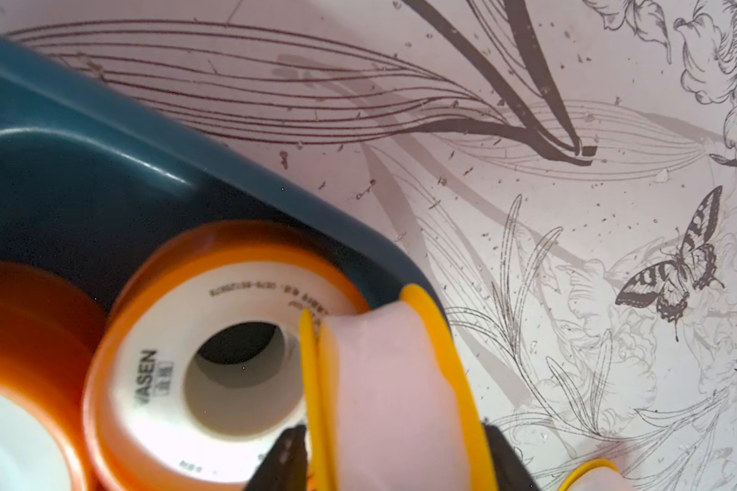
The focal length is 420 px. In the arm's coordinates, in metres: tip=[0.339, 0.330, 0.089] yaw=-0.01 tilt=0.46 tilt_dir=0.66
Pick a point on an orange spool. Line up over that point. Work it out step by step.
Orange spool: pixel (191, 300)
Where the gripper would land: (393, 453)
Offset right in the picture ≈ -0.041 m
Offset up in the picture ≈ 0.031 m
Picture right, in the arm's axes = (cos(yaw), sin(yaw)) = (cos(-0.01), sin(-0.01)) = (1.000, -0.010)
Picture up, in the arm's axes = (-sin(yaw), cos(yaw)) = (0.010, 1.000)
Move = offset right × picture right + offset up × picture up = -0.041 × (1.000, -0.010) + 0.031 × (0.010, 1.000) = (-0.041, 0.031) m
New position = tip + move = (0.339, 0.330) + (-0.041, 0.031) = (0.298, 0.361) m
Length of the move = √((-0.041)² + 0.031²) = 0.051 m
Already lined up (within 0.02 m)? 0.051 ≥ 0.02, so no
